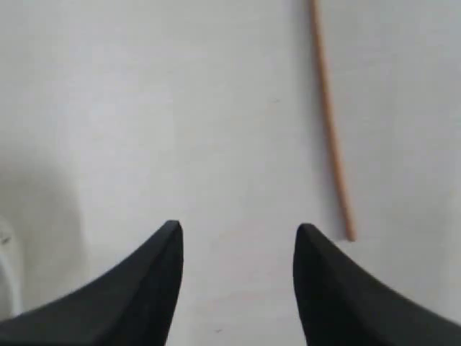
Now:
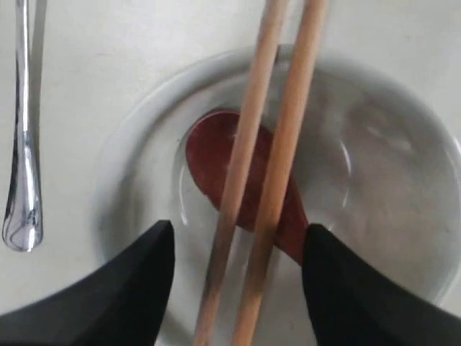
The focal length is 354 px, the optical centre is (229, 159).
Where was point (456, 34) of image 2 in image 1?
[14, 117]
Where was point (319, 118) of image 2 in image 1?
out of view
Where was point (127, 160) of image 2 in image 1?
out of view
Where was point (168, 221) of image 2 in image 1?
on the gripper
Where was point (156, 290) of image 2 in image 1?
on the gripper
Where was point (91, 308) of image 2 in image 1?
on the gripper
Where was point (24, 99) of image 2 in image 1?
out of view
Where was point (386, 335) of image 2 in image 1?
on the gripper
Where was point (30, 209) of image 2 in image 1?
out of view
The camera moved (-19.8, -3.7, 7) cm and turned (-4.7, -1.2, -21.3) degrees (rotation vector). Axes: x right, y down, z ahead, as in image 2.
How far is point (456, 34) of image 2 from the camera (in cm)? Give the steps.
Same point in image 1: (14, 117)
Lens distortion: small
With the camera's turn undone = (14, 117) rotated by (4.7, 1.2, 21.3) degrees = (55, 13)
Parallax in x = 55 - 456 = -401 px
Pixels from centre = 55 - 229 = -174 px
Depth = (focal length * move right - pixels from centre * move ahead) / parallax = (354 * (-19.8) - (-174) * 7) / (-401) = (-7009.2 - (-1218)) / (-401) = -5791.2 / (-401) = 14.4 cm
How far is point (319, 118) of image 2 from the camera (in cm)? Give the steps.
Same point in image 1: out of view, so can't triangulate
Depth: about 15.3 cm
